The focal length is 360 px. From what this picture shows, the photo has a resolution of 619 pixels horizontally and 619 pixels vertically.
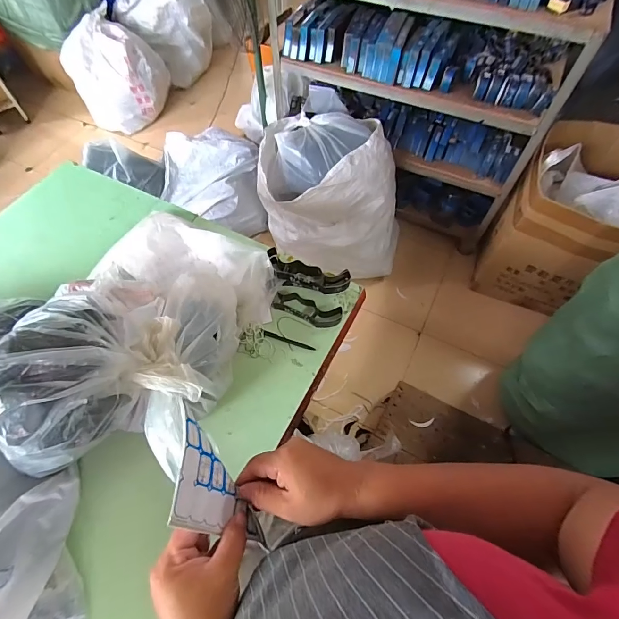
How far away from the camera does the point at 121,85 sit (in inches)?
80.98

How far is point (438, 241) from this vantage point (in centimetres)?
177.5

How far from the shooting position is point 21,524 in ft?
1.81

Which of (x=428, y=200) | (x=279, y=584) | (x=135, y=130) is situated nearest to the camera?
(x=279, y=584)

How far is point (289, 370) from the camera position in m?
0.82

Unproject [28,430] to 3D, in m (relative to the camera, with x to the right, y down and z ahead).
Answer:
(-0.352, 0.151, 0.451)

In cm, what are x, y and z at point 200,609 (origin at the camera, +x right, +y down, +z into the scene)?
(-8.6, 23.6, 28.4)

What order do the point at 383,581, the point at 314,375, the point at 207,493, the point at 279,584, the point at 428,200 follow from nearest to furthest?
the point at 383,581, the point at 279,584, the point at 207,493, the point at 314,375, the point at 428,200

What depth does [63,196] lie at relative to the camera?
106.4cm

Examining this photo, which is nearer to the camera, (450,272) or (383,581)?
(383,581)

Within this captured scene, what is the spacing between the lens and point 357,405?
60.24 inches

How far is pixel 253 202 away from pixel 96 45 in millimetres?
1260

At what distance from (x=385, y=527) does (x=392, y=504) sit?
7.9 cm

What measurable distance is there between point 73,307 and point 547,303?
1.76m

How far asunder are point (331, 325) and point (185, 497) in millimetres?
583

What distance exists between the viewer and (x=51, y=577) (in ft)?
1.83

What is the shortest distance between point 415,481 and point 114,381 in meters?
0.44

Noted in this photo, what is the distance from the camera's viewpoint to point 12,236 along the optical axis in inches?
40.38

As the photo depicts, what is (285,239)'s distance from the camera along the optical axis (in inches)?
66.16

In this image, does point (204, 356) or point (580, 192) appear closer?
point (204, 356)

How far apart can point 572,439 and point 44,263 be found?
1708 mm

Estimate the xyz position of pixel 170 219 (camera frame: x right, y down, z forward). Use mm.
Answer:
(-372, -239, 965)
